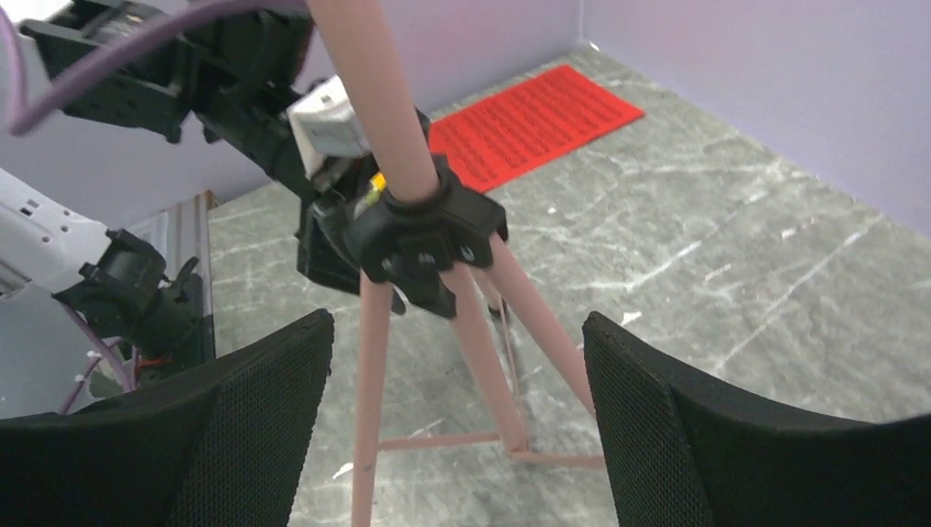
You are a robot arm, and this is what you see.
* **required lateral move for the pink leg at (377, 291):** left
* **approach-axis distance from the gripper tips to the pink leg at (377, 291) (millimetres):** 50
